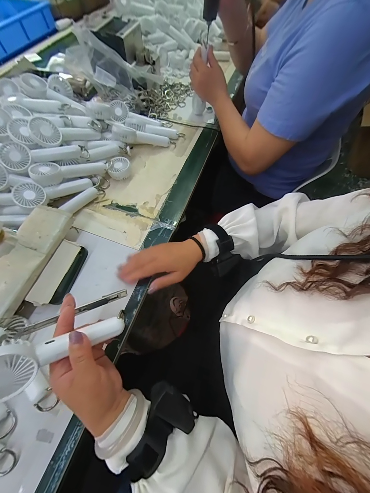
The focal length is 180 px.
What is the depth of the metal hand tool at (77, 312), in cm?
25.3
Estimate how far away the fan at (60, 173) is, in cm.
41.2
